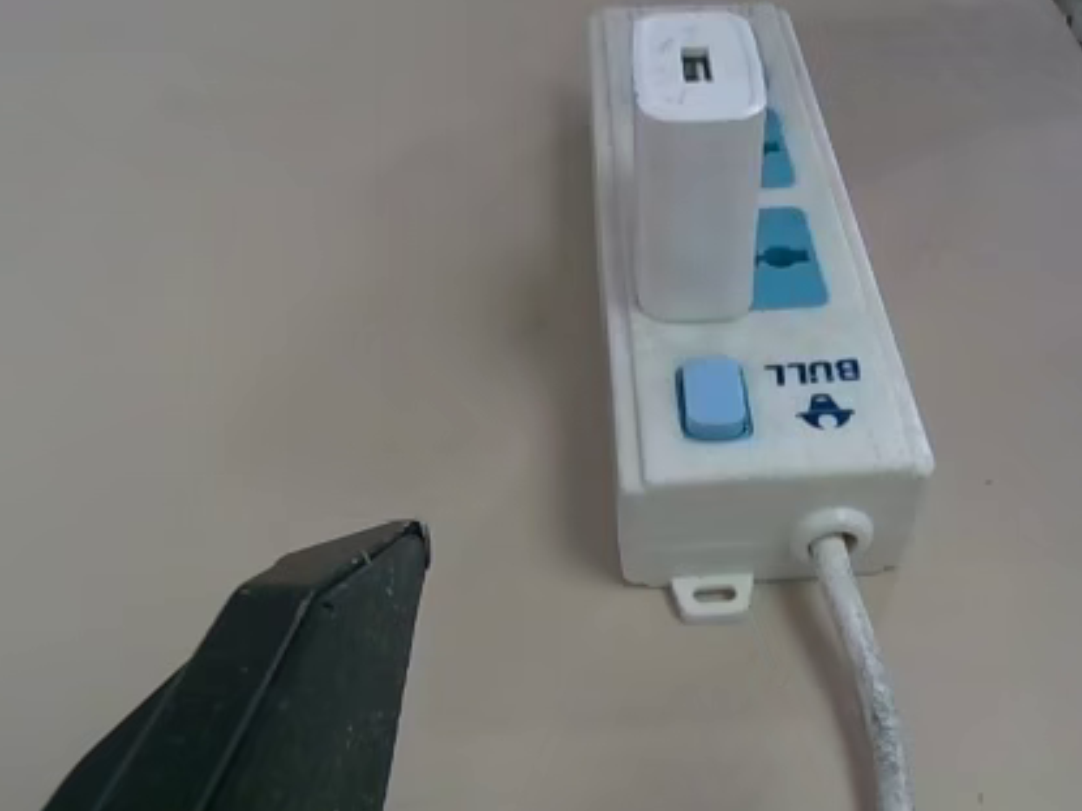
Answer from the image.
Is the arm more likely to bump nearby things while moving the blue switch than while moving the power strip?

no

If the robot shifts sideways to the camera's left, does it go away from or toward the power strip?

away from

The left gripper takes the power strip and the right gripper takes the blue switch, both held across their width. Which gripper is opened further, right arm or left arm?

left arm

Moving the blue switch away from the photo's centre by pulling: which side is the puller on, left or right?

right

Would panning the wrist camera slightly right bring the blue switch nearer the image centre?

yes

